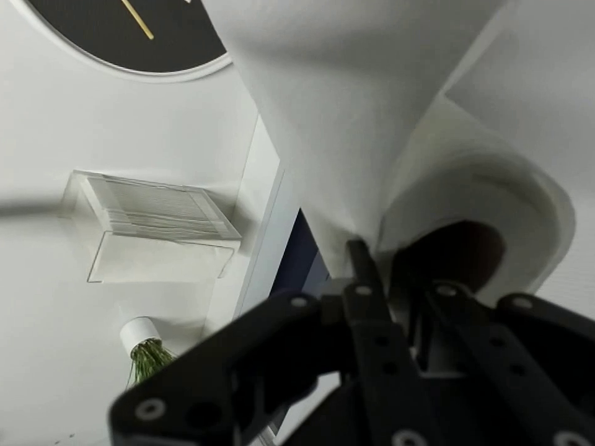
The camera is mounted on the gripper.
Q1. I want to know how far the napkin box seen at (161,230) is from the camera. Give it in centimeters.
A1. 76.4 centimetres

Q2. Identify the one closer to the camera: the spot at (489,191) or the spot at (69,347).
A2. the spot at (489,191)

Q3. distance from camera to the spot at (476,345) in centimeters?
A3. 9.6 centimetres

Q4. Between the napkin box seen at (161,230) and the spot at (489,191), what's the distance in centimeters?
A4. 67.3 centimetres

Q5. Assess if the spot at (60,297) is at a larger distance from the camera than the spot at (130,53).
A5. yes

